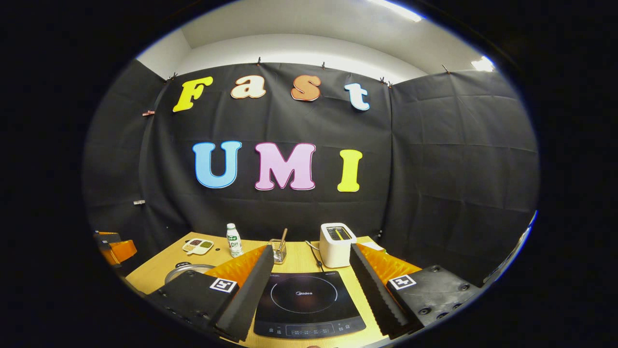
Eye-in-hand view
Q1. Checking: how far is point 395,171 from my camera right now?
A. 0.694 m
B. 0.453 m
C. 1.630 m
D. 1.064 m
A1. D

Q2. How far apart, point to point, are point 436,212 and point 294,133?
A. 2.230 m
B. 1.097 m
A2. B

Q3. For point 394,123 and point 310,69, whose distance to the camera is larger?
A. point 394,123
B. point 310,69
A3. A

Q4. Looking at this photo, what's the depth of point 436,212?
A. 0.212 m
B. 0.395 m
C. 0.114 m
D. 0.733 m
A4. D

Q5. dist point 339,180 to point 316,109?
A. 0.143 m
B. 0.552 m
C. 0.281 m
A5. B

